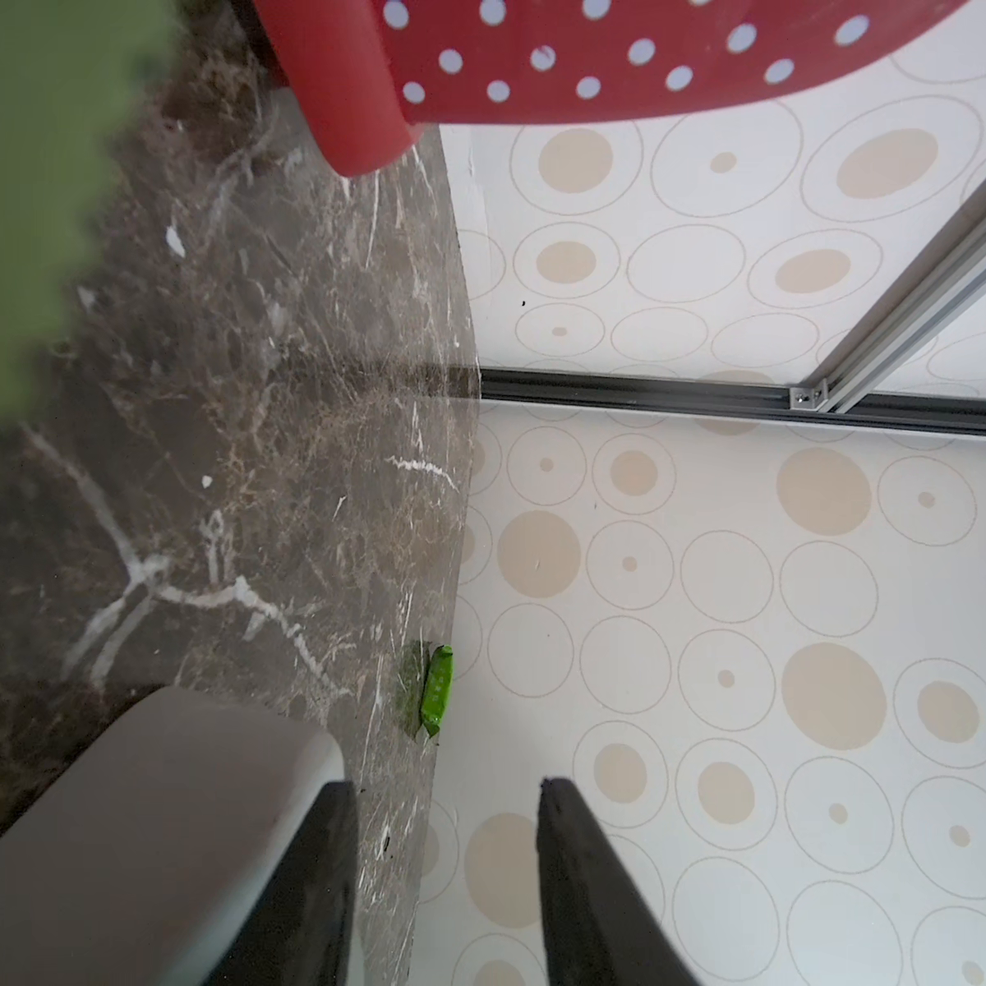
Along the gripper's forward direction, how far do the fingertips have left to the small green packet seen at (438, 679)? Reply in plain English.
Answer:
Roughly 299 millimeters ahead of the tips.
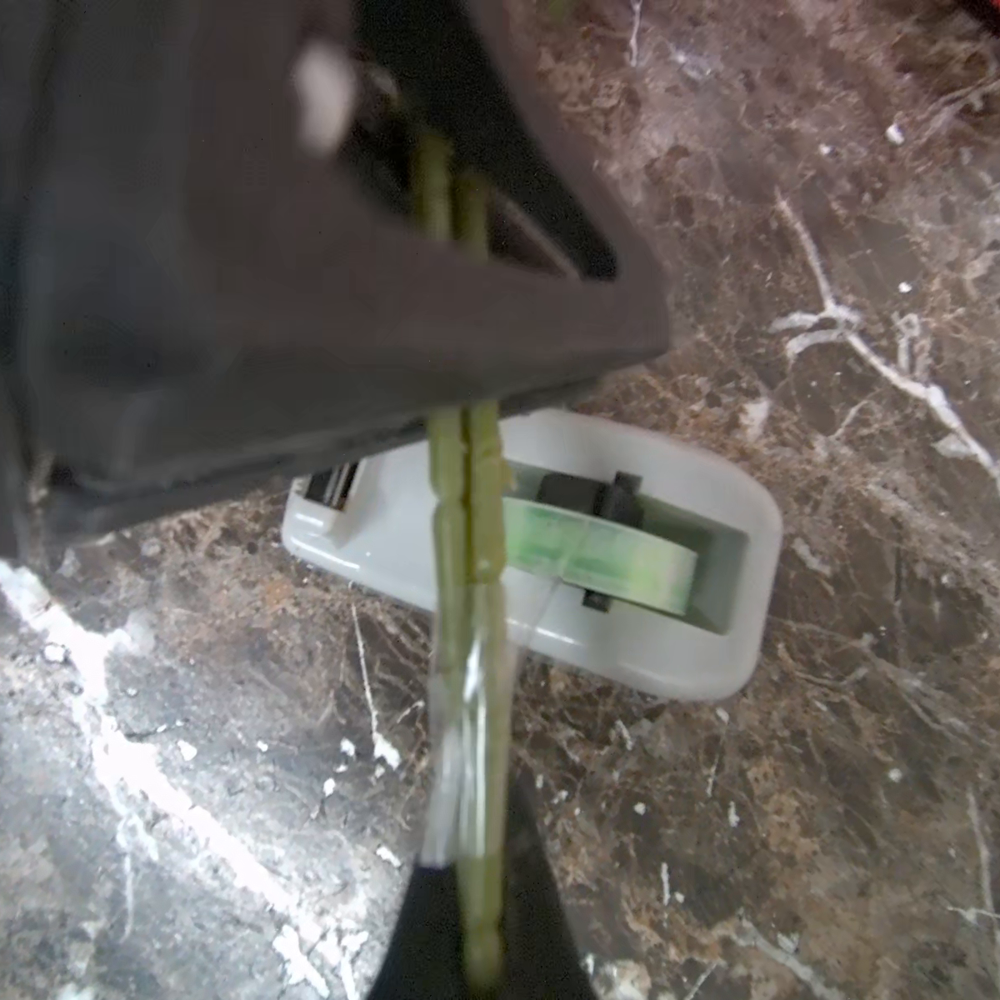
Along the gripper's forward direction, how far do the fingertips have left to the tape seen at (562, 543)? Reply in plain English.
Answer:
Roughly 35 millimeters ahead of the tips.
